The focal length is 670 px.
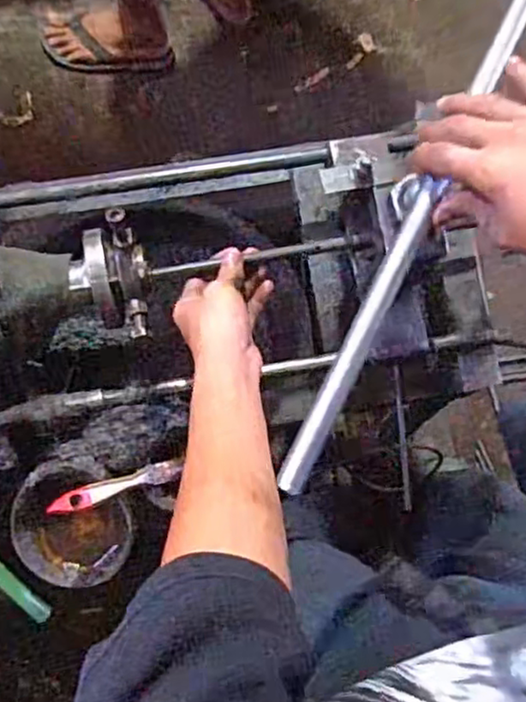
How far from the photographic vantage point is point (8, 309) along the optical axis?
576 millimetres

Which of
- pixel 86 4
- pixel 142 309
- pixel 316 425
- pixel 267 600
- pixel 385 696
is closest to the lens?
pixel 385 696

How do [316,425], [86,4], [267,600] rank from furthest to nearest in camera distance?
[86,4] → [316,425] → [267,600]

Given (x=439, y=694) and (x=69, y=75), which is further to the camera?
(x=69, y=75)

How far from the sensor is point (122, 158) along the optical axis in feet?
4.620

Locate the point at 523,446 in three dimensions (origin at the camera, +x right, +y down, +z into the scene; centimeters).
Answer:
(55.2, 20.4, 141.4)

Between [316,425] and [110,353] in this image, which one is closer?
[316,425]

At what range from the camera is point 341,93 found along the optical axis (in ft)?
4.671

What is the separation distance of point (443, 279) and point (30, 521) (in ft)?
1.560

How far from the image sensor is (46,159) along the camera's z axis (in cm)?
138.6

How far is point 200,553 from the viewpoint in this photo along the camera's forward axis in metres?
0.405

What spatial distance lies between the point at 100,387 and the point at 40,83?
0.977m

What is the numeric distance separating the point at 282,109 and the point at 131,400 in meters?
0.988

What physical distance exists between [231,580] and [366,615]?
0.212 meters

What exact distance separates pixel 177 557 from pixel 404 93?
1.368 metres

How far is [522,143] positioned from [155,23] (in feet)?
3.694

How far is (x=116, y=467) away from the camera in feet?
2.120

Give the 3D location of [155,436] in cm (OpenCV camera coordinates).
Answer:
(-10.5, 8.4, 64.6)

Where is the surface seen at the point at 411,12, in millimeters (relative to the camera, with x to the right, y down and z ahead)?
(322, -731, 1479)

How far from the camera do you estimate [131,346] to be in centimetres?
62.4

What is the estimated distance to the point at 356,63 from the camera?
144.2 centimetres

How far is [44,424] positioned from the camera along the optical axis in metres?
0.625

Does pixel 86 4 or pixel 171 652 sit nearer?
pixel 171 652
